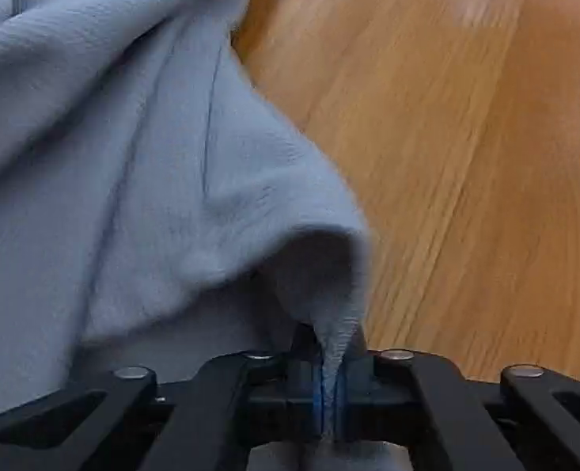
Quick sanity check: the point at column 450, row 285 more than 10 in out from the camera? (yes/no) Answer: No.
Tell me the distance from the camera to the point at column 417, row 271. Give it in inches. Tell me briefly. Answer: Roughly 7.5 in.
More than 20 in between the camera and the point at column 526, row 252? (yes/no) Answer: No.
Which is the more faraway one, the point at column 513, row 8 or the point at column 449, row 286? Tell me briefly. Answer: The point at column 513, row 8 is further away.
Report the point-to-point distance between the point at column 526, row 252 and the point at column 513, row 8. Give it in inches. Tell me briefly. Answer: They're about 5.0 in apart.
